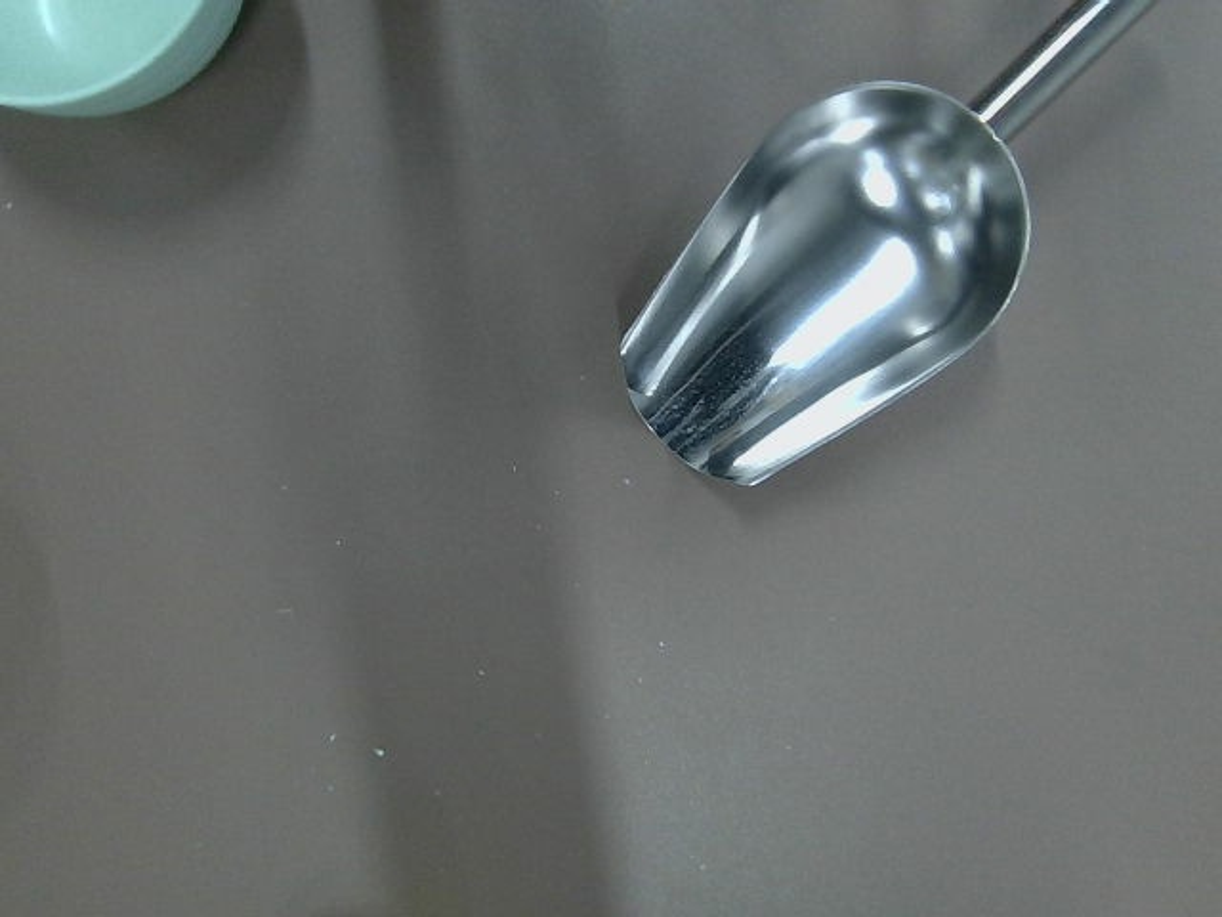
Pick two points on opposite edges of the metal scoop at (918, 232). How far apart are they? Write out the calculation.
True size ~ 9.4 cm
Endpoints: (783, 122), (1006, 304)
Size in the image = sqrt((1006 - 783)**2 + (304 - 122)**2) = 288 px
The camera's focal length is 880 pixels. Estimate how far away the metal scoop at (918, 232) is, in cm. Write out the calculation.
Depth = focal length * true size / size in the image = 880 * 9.4 / 288 = 28.7 cm
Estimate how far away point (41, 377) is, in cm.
35.1
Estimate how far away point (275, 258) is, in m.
0.34
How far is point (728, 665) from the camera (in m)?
0.34
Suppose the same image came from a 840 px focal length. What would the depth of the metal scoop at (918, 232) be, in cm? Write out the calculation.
Depth = focal length * true size / size in the image = 840 * 9.4 / 288 = 27.4 cm
